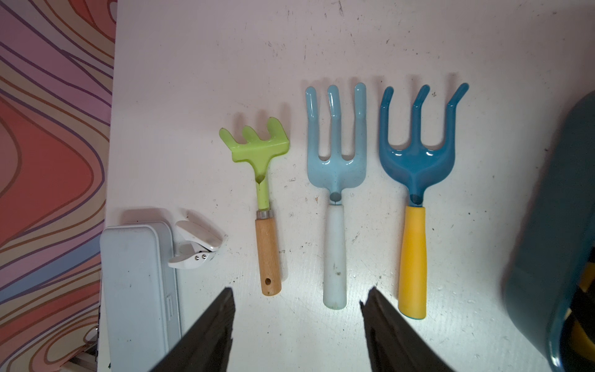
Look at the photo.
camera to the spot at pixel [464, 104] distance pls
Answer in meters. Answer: 0.207 meters
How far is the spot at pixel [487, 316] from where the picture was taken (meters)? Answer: 0.208 meters
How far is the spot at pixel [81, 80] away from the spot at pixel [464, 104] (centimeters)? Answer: 50.1 centimeters
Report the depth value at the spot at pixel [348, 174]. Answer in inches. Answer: 8.8 inches
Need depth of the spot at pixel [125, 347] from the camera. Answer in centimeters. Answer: 26.1 centimeters
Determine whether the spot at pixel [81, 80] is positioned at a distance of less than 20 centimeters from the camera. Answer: no
